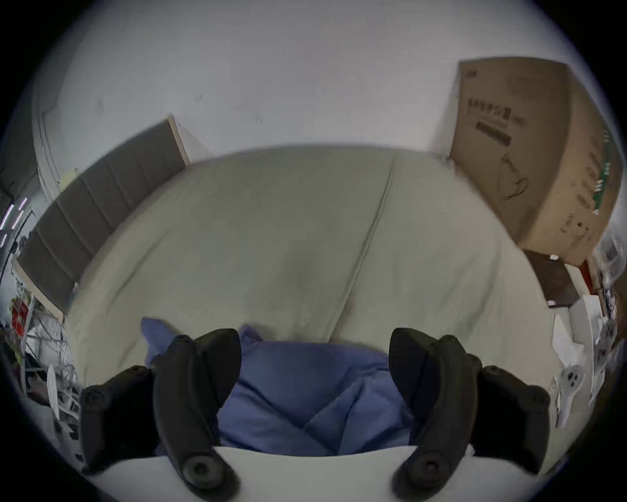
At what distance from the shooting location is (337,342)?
203 millimetres

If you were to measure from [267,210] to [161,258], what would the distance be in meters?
0.277

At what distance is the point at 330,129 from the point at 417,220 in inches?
24.89

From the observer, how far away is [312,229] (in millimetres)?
342

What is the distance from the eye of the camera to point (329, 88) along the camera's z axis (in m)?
0.576

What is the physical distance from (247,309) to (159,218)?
1.673 ft

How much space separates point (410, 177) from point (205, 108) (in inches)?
41.04

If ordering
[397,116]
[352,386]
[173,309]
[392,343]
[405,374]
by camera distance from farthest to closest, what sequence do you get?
[397,116], [173,309], [352,386], [392,343], [405,374]

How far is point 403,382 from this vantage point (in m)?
0.073

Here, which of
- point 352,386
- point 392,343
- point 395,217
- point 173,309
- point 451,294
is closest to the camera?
point 392,343

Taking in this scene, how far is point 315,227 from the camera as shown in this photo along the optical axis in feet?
1.131

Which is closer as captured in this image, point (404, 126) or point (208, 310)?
point (208, 310)

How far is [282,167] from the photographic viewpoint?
57.9 centimetres

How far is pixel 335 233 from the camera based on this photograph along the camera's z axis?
0.329m

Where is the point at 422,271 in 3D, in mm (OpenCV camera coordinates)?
(169, 31, 256)

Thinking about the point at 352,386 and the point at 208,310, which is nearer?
the point at 352,386

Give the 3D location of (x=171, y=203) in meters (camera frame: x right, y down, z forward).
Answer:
(-0.511, -0.171, 0.526)

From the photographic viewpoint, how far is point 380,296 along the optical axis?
0.781 ft

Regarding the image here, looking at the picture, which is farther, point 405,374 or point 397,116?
point 397,116

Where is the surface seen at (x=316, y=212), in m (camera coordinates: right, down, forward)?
(0.007, -0.080, 0.377)

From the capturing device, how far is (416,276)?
252 millimetres

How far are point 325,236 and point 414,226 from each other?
17.9 cm

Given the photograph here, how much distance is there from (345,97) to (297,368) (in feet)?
2.912
